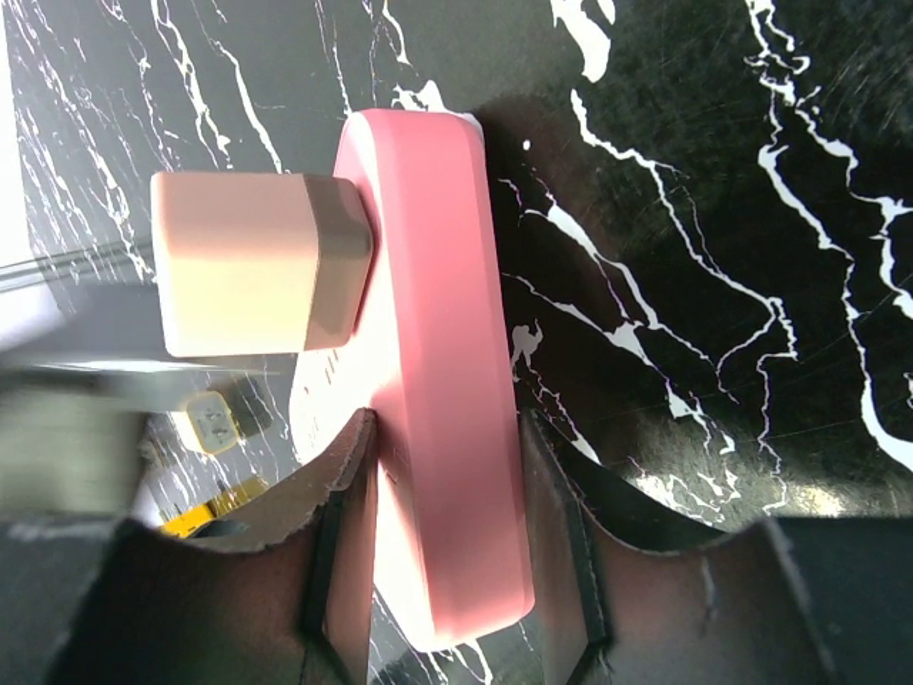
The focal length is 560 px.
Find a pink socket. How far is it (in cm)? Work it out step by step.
Pixel: (425, 357)
Edges: (374, 110), (425, 650)
Size in the image = sqrt((425 - 374)**2 + (650 - 110)**2) = 542 px
Actual size ~ 12.7 cm
Depth = focal length * actual size / size in the image = 560 * 12.7 / 542 = 13.1 cm
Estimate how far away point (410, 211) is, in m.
0.125
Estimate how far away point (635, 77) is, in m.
0.115
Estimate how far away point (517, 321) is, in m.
0.164
